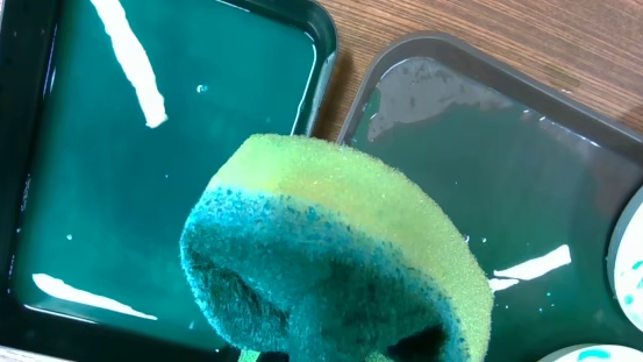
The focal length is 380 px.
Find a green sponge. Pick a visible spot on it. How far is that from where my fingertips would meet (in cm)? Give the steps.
Where the fingertips would meet: pixel (310, 344), depth ≈ 9.5 cm
Green sponge: pixel (334, 272), depth ≈ 7.1 cm
Forward = object depth - fingertip depth = 7.1 - 9.5 = -2.4 cm
Right of the fingertips ≈ 0.5 cm
Down from the fingertips ≈ -2.2 cm
Distance = sqrt(forward^2 + right^2 + down^2) = sqrt((-2.4)^2 + 0.5^2 + (-2.2)^2) = 3.3 cm
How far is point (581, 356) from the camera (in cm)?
32.5
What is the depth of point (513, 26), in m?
0.274
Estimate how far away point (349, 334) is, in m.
0.075
